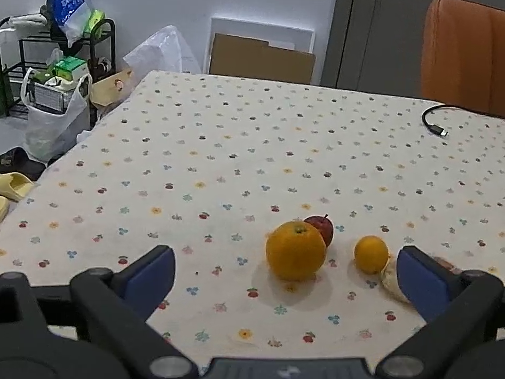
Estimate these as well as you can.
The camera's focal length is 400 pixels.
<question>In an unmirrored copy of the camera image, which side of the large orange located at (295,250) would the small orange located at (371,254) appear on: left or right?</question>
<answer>Right.</answer>
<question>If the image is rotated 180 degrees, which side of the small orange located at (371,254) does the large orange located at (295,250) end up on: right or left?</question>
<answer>Right.</answer>
